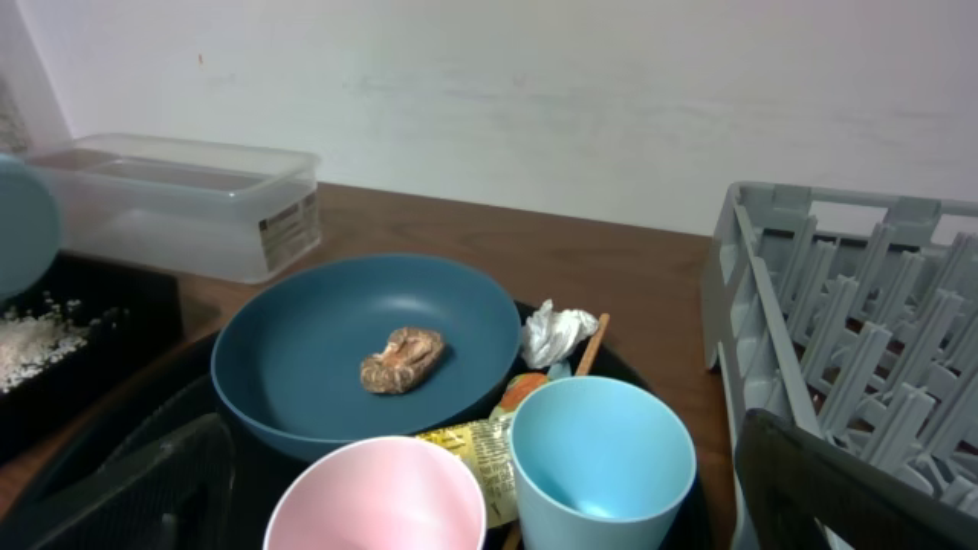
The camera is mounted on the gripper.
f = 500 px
Q1. if the hand moves 10 centimeters straight ahead, does it still fall short of the blue plate near x=297, y=341
Return a boolean.
A1. True

Q2. How long is a straight line from the fingertips to the pink cup in cm? Digits only.
A2. 13.8

Q3. Relative to the gripper, is the blue plate near x=297, y=341 on the left? Return a boolean.
A3. True

